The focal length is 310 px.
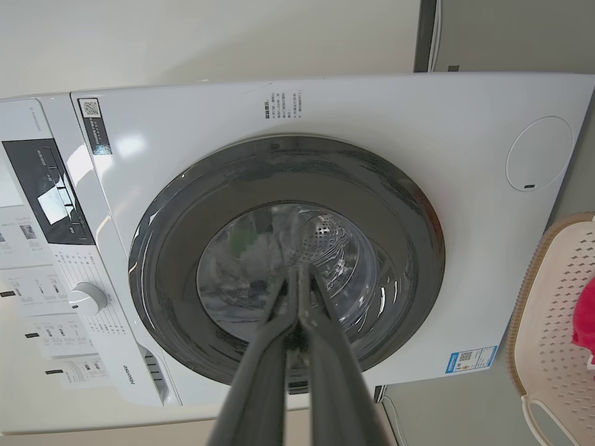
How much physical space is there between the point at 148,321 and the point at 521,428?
2.497ft

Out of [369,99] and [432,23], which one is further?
[432,23]

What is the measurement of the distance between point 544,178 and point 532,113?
4.29 inches

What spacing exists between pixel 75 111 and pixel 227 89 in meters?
0.192

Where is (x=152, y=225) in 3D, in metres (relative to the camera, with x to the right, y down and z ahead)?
(-0.187, 0.004, 0.389)

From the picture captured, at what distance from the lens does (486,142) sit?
0.418 metres

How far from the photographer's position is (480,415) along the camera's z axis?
2.413 feet

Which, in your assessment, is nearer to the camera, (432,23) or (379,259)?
(379,259)

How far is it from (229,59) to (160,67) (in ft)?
0.544

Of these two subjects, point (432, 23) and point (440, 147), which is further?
point (432, 23)

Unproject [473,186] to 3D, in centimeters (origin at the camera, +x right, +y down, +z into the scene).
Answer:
(26.4, -5.5, 44.6)

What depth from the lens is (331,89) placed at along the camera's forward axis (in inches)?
14.72

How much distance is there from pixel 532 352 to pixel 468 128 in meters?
0.342

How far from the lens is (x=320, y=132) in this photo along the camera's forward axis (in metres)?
0.395

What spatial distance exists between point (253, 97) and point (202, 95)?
0.063 m

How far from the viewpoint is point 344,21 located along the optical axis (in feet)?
2.309

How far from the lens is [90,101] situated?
36.2 centimetres

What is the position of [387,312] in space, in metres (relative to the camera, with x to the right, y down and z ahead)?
(0.156, 0.156, 0.519)

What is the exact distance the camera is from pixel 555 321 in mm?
423

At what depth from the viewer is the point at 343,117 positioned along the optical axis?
389mm

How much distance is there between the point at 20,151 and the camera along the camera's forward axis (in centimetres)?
38.4
